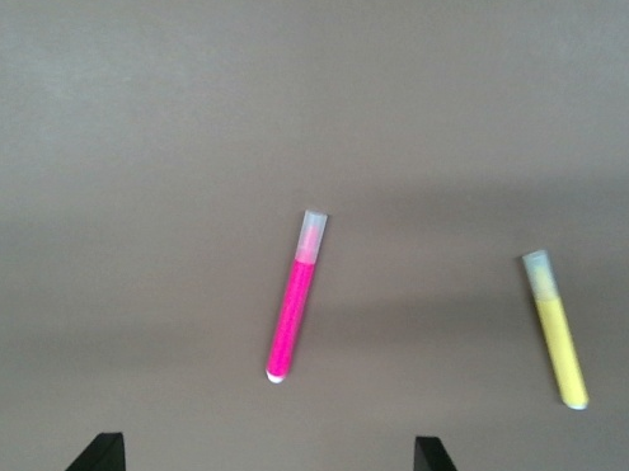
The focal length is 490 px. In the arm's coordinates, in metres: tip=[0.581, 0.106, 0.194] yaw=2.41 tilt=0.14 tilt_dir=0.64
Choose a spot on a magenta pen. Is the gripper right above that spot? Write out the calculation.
Magenta pen: at (301, 272)
Where the gripper would land: (296, 283)
Error right in the image ≈ 0.004 m
Error up in the image ≈ 0.008 m
Image right, in the arm's axes = (cos(yaw), sin(yaw)) = (cos(2.41), sin(2.41)) = (-0.744, 0.668)
Image up, in the arm's axes = (-sin(yaw), cos(yaw)) = (-0.668, -0.744)
Move = error right × image right + error up × image up = 0.004 × (-0.744, 0.668) + 0.008 × (-0.668, -0.744) = (-0.008, -0.003) m
Target = tip + move = (0.581, 0.106) + (-0.008, -0.003) = (0.573, 0.103) m
Length of the move = √((-0.008)² + (-0.003)²) = 0.009 m
Lined up (within 0.02 m)? 0.009 < 0.02, so yes
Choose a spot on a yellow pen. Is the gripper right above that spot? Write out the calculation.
Yellow pen: at (536, 260)
Where the gripper would land: (296, 283)
Error right in the image ≈ 0.171 m
Error up in the image ≈ 0.013 m
Image right, in the arm's axes = (cos(yaw), sin(yaw)) = (cos(2.41), sin(2.41)) = (-0.744, 0.668)
Image up, in the arm's axes = (-sin(yaw), cos(yaw)) = (-0.668, -0.744)
Move = error right × image right + error up × image up = 0.171 × (-0.744, 0.668) + 0.013 × (-0.668, -0.744) = (-0.136, 0.105) m
Target = tip + move = (0.581, 0.106) + (-0.136, 0.105) = (0.445, 0.211) m
Length of the move = √((-0.136)² + 0.105²) = 0.172 m
Lined up (within 0.02 m)? 0.172 ≥ 0.02, so no
